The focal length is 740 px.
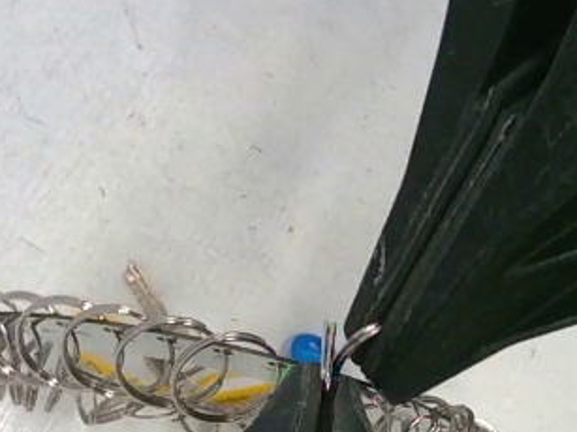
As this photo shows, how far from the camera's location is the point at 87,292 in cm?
30.4

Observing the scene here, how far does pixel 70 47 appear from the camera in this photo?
336 millimetres

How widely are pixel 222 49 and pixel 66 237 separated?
115 millimetres

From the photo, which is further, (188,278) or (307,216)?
(307,216)

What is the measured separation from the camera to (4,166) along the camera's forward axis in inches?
12.28

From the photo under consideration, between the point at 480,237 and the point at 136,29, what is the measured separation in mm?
261

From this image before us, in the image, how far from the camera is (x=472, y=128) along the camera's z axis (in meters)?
0.127

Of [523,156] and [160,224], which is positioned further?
[160,224]

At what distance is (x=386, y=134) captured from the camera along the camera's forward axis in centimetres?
36.8

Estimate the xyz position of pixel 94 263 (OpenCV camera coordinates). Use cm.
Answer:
(-7.9, 2.0, 30.9)

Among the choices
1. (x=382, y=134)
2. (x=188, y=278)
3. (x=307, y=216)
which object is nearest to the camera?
(x=188, y=278)

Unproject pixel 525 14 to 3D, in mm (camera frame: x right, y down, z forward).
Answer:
(38, -32, 118)

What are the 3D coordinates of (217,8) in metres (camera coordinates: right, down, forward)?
(-0.033, -0.096, 0.363)

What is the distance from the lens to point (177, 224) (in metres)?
0.324

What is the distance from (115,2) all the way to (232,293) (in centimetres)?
14.1

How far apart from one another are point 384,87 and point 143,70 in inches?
4.60

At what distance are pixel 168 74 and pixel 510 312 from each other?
0.246 m

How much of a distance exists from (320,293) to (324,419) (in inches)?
8.67

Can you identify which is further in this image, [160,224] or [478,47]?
[160,224]

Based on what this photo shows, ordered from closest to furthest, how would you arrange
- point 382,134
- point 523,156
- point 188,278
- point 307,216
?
point 523,156 → point 188,278 → point 307,216 → point 382,134

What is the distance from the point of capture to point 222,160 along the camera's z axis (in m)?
0.339

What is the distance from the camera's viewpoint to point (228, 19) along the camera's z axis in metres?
0.363

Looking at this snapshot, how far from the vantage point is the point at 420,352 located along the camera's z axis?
138 mm
